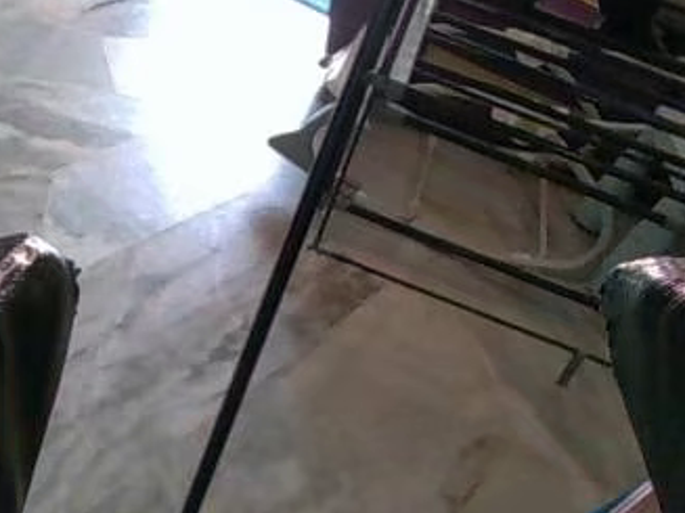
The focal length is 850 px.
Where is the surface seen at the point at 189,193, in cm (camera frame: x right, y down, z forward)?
(-26.8, -11.0, 145.8)

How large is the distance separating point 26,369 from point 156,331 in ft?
3.715

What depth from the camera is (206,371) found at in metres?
1.163

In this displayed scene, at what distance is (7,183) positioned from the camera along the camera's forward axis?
1.317 m

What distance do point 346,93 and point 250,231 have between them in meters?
0.729

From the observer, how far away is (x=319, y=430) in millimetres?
1157

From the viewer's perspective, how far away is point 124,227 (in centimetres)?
133.6

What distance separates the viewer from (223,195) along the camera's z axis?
1.492 m

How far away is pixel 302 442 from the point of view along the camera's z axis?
3.714ft

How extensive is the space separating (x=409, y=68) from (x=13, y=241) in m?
0.749

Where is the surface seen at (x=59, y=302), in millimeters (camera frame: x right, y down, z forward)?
(-33, 5, 96)

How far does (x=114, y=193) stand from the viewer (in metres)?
1.393

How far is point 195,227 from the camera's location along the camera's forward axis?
1399 mm

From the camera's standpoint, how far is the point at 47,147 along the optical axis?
1.425 meters

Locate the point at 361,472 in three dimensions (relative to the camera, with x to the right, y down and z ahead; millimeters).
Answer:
(22, 282, 1127)
